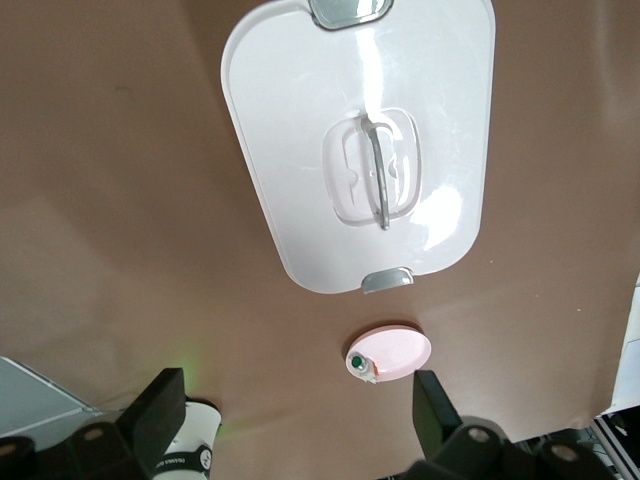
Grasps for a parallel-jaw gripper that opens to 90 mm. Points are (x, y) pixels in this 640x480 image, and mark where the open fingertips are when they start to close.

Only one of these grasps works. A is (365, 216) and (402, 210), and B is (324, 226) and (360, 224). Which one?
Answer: A

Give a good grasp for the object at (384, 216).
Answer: [[363, 195], [401, 191]]

